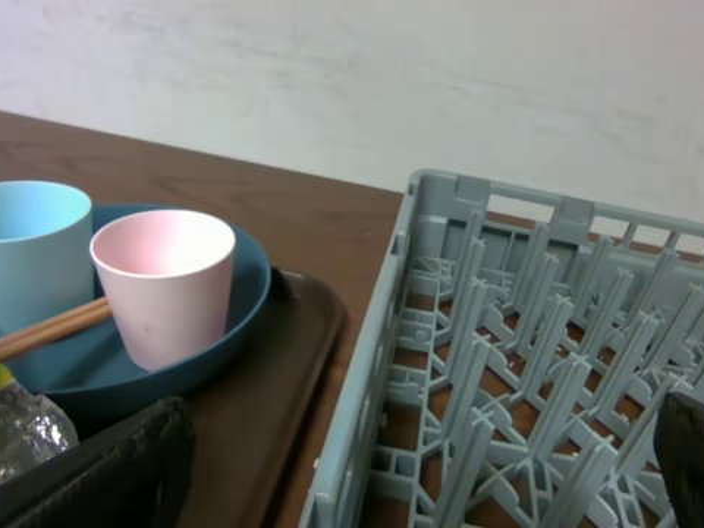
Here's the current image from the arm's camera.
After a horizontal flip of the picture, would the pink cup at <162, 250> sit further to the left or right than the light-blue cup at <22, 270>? left
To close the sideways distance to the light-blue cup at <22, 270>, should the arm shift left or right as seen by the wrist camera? left
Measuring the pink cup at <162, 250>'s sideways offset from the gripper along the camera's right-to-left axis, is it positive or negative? positive
